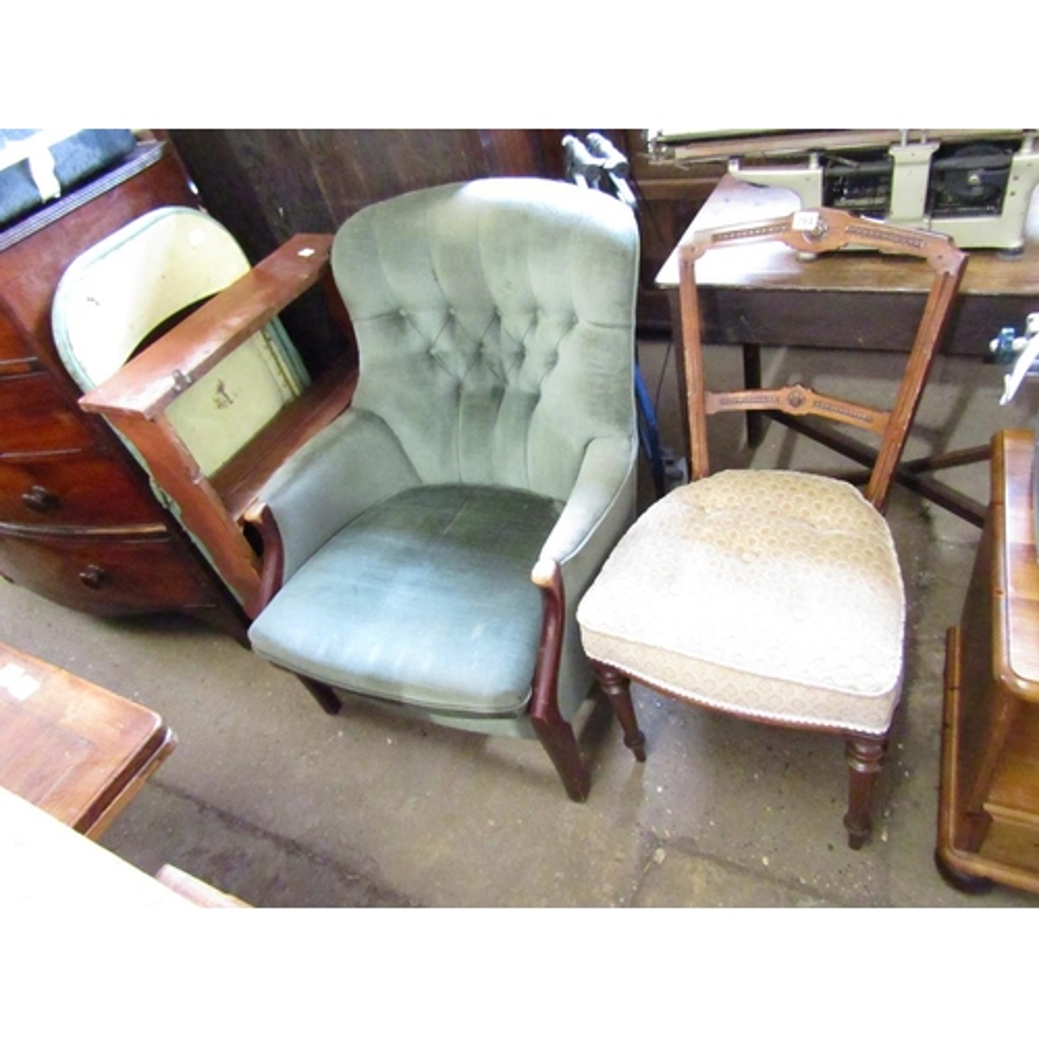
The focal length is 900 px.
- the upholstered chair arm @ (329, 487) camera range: 5.4 feet
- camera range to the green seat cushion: 4.9 feet
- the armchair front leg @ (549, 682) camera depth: 4.4 feet
